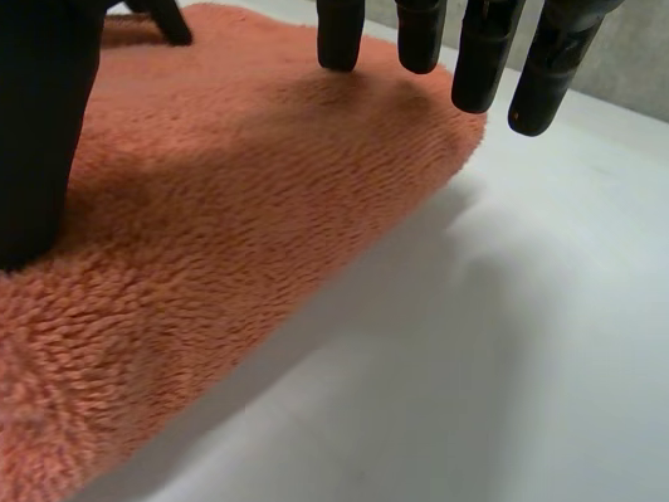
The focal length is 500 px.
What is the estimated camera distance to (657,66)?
49.9 cm

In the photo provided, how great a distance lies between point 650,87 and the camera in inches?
19.99

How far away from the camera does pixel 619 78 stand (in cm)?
52.3

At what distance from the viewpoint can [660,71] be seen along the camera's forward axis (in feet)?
1.635

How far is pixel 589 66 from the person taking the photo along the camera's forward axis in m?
0.537

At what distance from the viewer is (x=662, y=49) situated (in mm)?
493

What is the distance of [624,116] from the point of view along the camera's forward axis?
0.497 m

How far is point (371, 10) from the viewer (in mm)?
694
